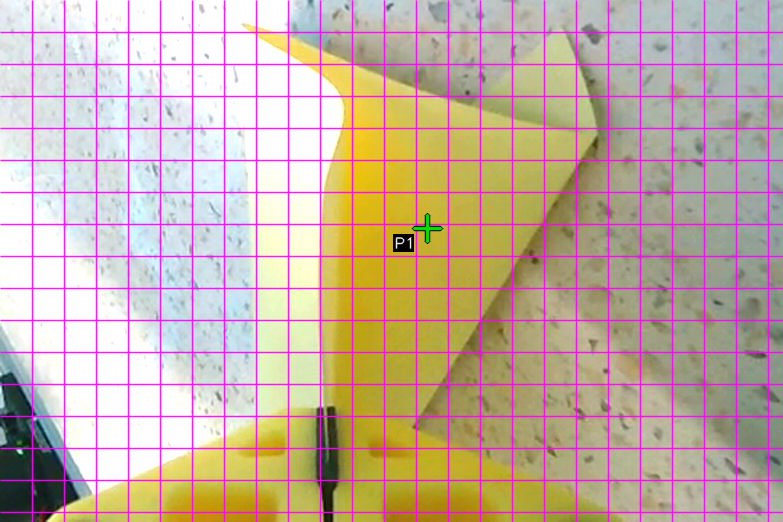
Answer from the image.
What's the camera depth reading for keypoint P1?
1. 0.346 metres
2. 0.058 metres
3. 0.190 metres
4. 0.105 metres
4
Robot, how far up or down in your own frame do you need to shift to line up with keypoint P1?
0.019 metres up.
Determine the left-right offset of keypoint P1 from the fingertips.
0.014 metres right.
